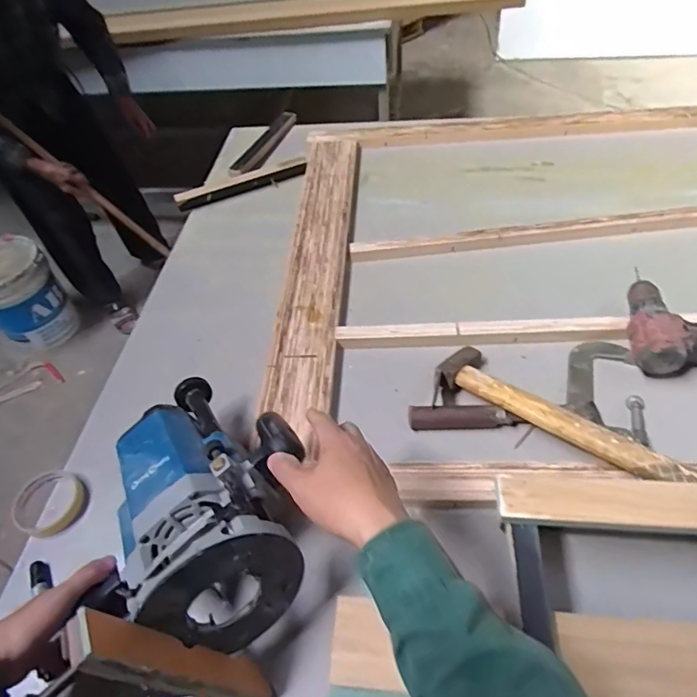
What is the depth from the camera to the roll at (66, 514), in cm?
66.0
